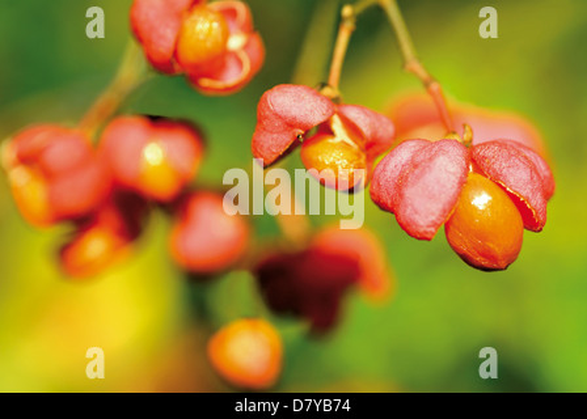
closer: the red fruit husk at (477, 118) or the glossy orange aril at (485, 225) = The glossy orange aril
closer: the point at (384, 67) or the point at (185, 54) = The point at (185, 54)
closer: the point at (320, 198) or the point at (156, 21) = The point at (156, 21)
